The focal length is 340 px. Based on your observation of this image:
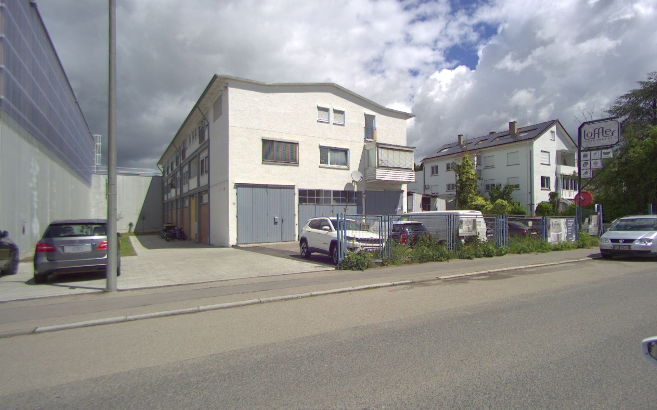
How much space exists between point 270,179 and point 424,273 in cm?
1402

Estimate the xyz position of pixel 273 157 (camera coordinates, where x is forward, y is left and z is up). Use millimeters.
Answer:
(21118, 3611, 3018)

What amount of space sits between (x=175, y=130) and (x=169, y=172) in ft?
39.4

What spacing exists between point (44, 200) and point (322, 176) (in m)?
17.7

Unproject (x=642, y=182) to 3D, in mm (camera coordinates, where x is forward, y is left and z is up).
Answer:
(25674, -23762, 1816)

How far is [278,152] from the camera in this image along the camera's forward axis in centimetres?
2174

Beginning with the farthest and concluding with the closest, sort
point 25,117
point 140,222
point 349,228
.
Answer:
point 140,222 → point 25,117 → point 349,228

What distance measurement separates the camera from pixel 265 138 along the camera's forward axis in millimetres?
21216

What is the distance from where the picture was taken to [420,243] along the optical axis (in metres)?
11.5

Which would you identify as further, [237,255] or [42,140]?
[42,140]

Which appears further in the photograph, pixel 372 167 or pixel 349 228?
pixel 372 167

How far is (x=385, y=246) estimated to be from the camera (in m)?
11.4

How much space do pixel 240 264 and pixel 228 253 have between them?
4.01 metres

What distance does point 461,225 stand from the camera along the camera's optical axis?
1258 centimetres

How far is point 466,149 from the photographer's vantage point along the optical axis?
3909 centimetres

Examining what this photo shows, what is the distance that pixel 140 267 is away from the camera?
9.75 m

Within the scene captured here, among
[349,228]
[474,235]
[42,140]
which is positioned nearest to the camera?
[349,228]

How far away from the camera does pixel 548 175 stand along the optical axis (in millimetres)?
39021

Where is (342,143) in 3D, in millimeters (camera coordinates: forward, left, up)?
(23674, -824, 4313)

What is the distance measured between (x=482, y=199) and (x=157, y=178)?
44883 millimetres

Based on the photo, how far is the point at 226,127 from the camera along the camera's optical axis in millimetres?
19514

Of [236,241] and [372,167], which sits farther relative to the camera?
[372,167]

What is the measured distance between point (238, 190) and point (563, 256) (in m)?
16.0
